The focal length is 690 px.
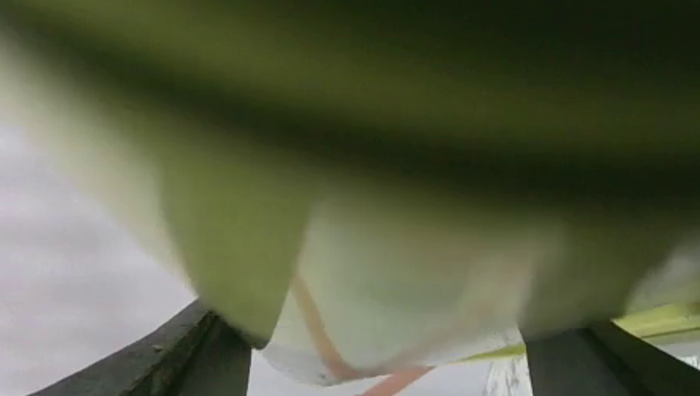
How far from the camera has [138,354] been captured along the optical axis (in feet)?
0.34

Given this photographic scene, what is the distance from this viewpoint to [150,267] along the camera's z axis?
474mm

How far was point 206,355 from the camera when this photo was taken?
0.359 feet

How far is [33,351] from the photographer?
516 millimetres

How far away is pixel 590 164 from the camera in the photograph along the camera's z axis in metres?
0.06

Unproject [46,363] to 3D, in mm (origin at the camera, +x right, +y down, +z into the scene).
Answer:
(-228, 125, 526)

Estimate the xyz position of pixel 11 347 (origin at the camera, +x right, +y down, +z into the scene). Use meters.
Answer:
(-0.246, 0.110, 0.512)

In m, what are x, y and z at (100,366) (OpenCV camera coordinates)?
(-0.035, 0.024, 0.099)

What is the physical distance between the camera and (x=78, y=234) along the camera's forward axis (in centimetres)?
44.8

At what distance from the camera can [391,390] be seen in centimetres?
47.1

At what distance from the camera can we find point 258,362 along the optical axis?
1.898 feet

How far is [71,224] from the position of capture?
1.451ft
